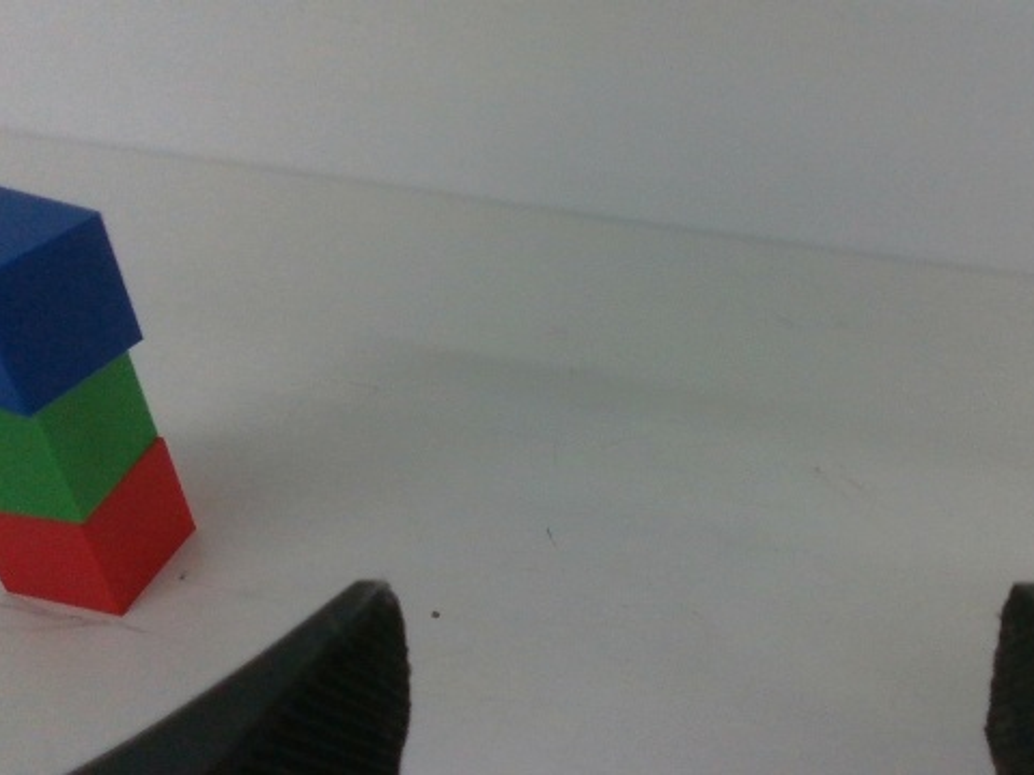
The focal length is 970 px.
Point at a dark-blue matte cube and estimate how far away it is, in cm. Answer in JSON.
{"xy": [52, 326], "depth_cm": 32.5}
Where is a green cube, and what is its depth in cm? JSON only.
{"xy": [46, 461], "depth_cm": 33.5}
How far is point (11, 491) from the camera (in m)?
0.34
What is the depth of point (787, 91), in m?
0.58
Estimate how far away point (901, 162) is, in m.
0.59
